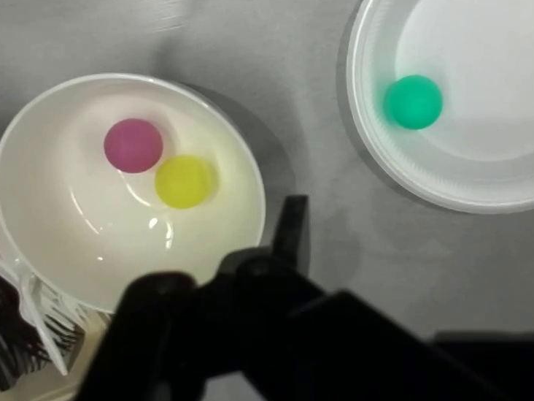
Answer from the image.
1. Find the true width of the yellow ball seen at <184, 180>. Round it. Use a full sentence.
In reality, the yellow ball seen at <184, 180> is 0.04 m wide.
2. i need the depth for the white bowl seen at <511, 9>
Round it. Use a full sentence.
The white bowl seen at <511, 9> lies at roughly 0.39 m from the camera.
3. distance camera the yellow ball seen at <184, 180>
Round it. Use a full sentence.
The yellow ball seen at <184, 180> lies at roughly 0.39 m from the camera.
